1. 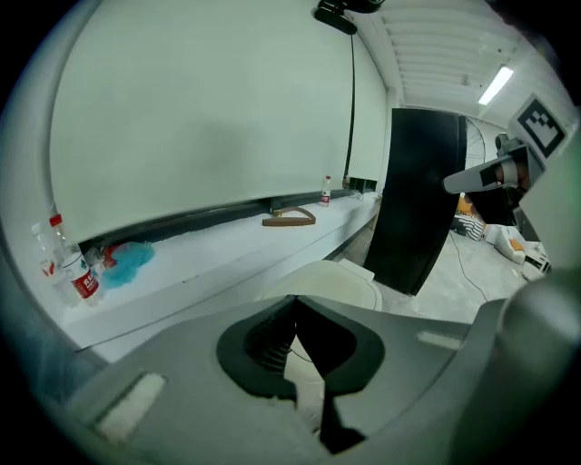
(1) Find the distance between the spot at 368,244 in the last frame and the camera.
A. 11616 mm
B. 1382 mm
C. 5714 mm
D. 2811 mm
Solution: B.
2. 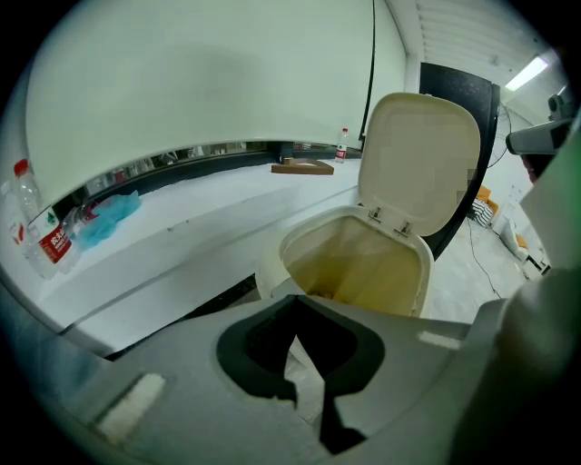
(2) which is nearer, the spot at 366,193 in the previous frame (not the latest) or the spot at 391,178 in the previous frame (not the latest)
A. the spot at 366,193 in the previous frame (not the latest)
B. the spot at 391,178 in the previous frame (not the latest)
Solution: B.
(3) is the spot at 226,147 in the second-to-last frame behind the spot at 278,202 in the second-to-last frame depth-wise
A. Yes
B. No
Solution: B.
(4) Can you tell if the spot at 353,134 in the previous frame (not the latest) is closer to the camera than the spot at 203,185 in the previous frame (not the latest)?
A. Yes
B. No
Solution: B.
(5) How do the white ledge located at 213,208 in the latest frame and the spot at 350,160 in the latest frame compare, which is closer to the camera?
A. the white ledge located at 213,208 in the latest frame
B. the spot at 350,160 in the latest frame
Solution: A.
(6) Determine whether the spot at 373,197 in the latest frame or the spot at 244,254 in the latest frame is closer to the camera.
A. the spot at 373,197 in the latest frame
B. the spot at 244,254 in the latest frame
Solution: A.
